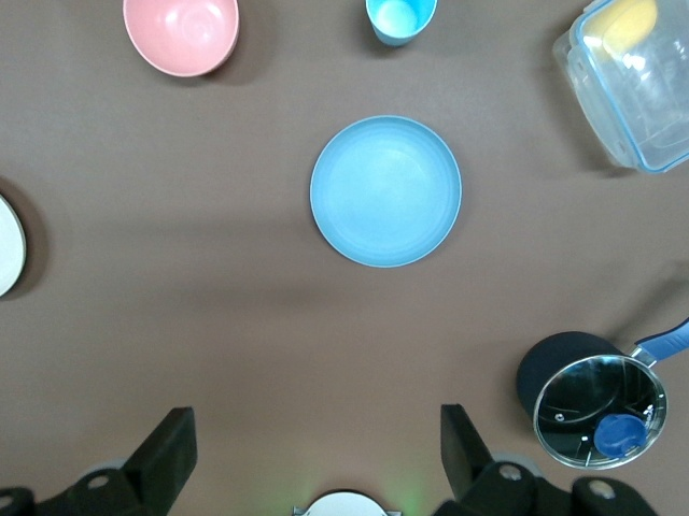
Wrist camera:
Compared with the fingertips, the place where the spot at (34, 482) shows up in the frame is lower.
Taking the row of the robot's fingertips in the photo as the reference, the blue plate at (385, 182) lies above it.
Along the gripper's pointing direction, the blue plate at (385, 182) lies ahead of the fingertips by 0.424m.
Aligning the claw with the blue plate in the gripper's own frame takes 0.068m to the right and 0.118m up.
